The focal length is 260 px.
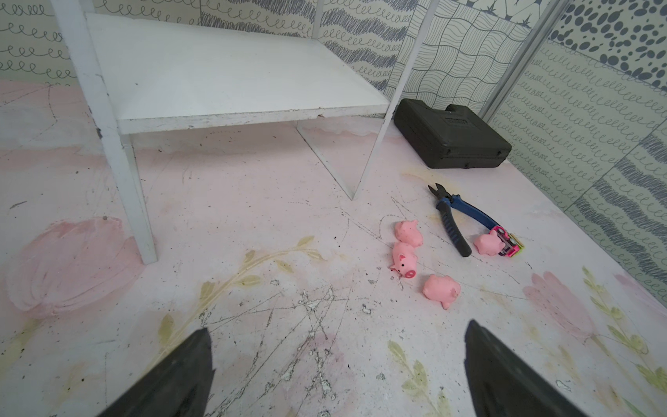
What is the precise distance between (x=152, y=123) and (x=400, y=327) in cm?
31.0

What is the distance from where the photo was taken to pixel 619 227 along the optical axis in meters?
0.577

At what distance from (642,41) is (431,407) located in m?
0.780

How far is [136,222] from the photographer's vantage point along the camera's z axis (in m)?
0.243

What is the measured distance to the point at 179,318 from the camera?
0.869 ft

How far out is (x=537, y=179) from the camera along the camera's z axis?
28.51 inches

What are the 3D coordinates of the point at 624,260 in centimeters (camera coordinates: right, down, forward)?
(64.7, 10.7, 57.6)

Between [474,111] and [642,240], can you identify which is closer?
[642,240]

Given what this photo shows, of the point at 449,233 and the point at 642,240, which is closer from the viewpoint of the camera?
the point at 449,233

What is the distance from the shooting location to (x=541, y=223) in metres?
0.545

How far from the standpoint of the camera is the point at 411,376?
0.933 ft

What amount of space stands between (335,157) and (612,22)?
68.2 cm

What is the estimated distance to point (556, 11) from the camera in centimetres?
63.0

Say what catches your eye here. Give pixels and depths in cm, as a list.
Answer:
- blue-handled pliers [450,221]: 44.2 cm
- small pink car [509,247]: 43.4 cm
- black case [449,136]: 55.8 cm
- floral mat [253,209]: 37.5 cm

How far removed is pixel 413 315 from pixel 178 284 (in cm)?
27.0

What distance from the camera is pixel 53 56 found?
0.428 m

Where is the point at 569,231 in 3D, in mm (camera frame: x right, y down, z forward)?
(506, 44, 555)

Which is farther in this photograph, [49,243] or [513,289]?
[513,289]
